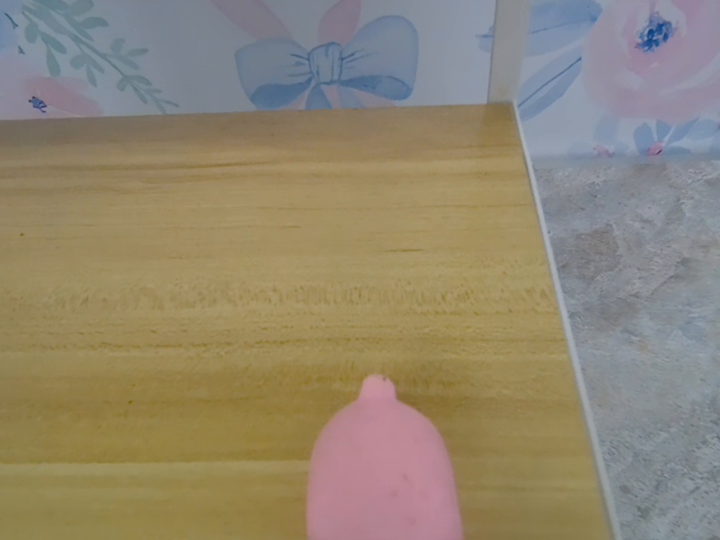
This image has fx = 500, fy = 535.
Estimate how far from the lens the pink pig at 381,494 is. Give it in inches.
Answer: The camera sees the pink pig at 381,494 at a depth of 3.2 in.
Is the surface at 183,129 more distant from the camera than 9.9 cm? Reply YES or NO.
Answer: YES
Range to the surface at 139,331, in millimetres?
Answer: From the viewpoint of this photo, the surface at 139,331 is 145 mm away.
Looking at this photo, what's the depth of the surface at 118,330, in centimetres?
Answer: Looking through the camera, the surface at 118,330 is about 14.6 cm away.
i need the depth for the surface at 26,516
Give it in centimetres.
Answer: Relative to the camera, the surface at 26,516 sits at a depth of 11.4 cm.
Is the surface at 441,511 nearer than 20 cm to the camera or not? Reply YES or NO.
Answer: YES
